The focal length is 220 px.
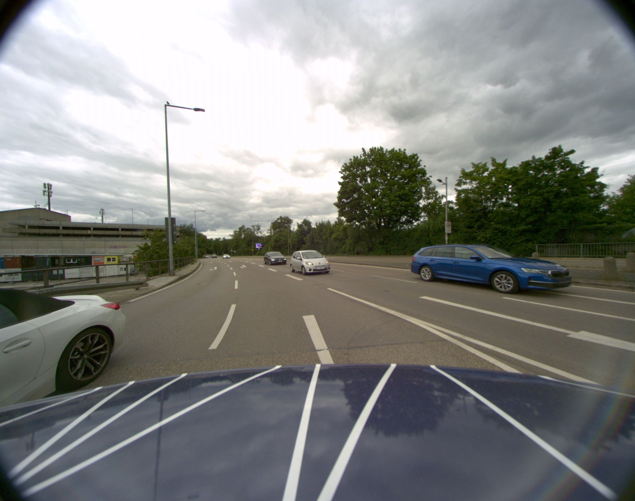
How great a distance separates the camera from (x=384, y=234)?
31.6m

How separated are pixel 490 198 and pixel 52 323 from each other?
2670 centimetres

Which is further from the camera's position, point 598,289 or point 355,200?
point 355,200

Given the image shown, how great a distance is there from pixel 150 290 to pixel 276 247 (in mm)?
65378

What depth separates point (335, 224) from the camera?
4792 centimetres

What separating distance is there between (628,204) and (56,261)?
4173 inches

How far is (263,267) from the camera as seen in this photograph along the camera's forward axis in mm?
22168

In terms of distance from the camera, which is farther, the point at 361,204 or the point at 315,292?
the point at 361,204

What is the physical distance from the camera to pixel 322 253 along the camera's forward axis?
48.7 metres

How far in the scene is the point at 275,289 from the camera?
9.41m

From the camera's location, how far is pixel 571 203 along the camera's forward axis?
1617 centimetres

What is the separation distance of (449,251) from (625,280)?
521 centimetres

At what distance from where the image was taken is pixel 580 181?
55.5 ft

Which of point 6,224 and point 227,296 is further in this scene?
point 6,224

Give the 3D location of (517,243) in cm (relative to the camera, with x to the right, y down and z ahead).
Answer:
(1681, -82, 1888)

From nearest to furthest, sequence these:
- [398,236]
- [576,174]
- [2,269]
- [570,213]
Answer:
[576,174]
[570,213]
[398,236]
[2,269]

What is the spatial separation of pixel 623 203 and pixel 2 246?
5571 inches

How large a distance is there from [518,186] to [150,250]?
41.0 meters

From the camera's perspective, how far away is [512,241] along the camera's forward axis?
755 inches

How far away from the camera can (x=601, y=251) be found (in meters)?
20.1

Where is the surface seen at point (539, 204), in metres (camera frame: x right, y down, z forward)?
(20.31, -4.50, 20.54)

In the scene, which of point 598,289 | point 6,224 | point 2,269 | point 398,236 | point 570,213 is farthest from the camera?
point 6,224

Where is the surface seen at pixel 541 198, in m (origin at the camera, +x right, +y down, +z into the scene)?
(17.83, -4.41, 17.89)
